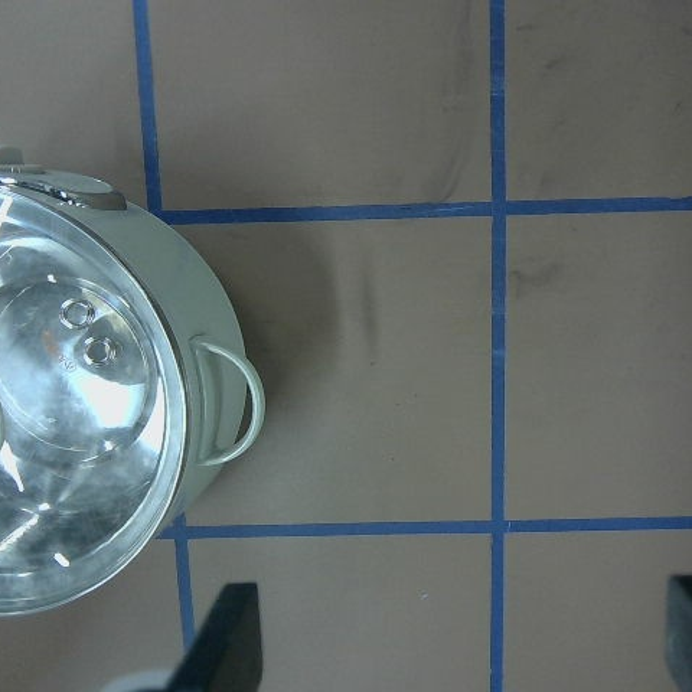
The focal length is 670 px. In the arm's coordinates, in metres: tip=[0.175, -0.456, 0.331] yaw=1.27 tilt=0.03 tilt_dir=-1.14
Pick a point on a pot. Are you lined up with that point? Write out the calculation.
Pot: at (98, 374)
Going straight down, the gripper lands at: (436, 374)
Gap right in the image ≈ -0.220 m
Gap up in the image ≈ 0.013 m
Image right, in the arm's axes = (cos(yaw), sin(yaw)) = (cos(1.27), sin(1.27)) = (0.296, 0.955)
Image up, in the arm's axes = (-sin(yaw), cos(yaw)) = (-0.955, 0.296)
Move = gap right * image right + gap up * image up = -0.220 * (0.296, 0.955) + 0.013 * (-0.955, 0.296) = (-0.078, -0.206) m
Target = tip + move = (0.175, -0.456) + (-0.078, -0.206) = (0.097, -0.662) m
Distance to move = sqrt((-0.078)^2 + (-0.206)^2) = 0.220 m
Lined up (within 0.02 m)? 0.220 >= 0.02, so no
